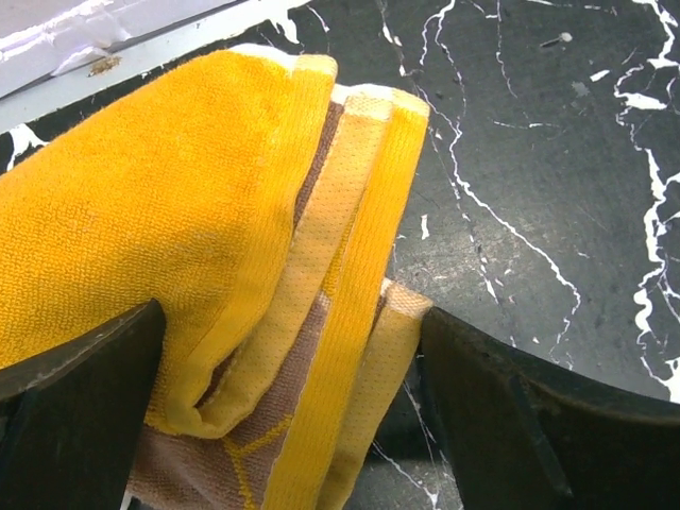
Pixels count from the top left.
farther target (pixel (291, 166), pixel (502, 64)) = pixel (502, 64)
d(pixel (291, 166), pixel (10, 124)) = 4 in
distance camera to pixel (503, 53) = 6 in
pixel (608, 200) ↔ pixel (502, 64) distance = 2 in
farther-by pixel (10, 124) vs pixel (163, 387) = 1 in
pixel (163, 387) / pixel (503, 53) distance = 6 in
